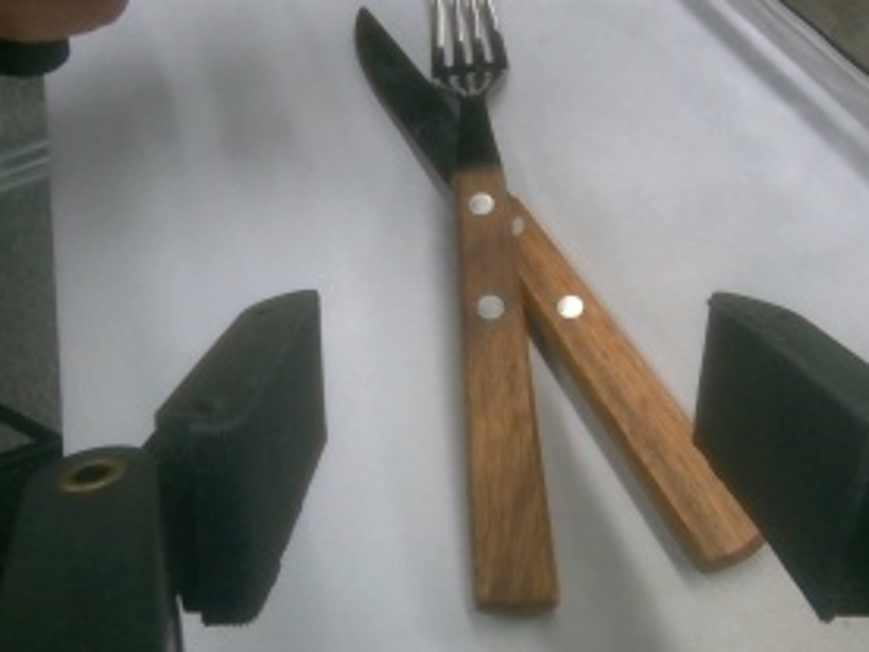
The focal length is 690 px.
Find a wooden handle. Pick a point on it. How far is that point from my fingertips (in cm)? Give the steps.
Where the fingertips would meet: at (503, 333), depth ≈ 11.2 cm
Wooden handle: at (628, 395), depth ≈ 14.5 cm
Ahead = object depth − fingertip depth = 14.5 − 11.2 = 3.3 cm
Right of the fingertips ≈ 2.9 cm
Down from the fingertips ≈ 1.5 cm
Straight-line distance = √(ahead² + right² + down²) = √(3.3² + 2.9² + 1.5²) = 4.6 cm
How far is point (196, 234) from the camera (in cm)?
19.2
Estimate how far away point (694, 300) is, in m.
0.167
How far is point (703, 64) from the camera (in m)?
0.210
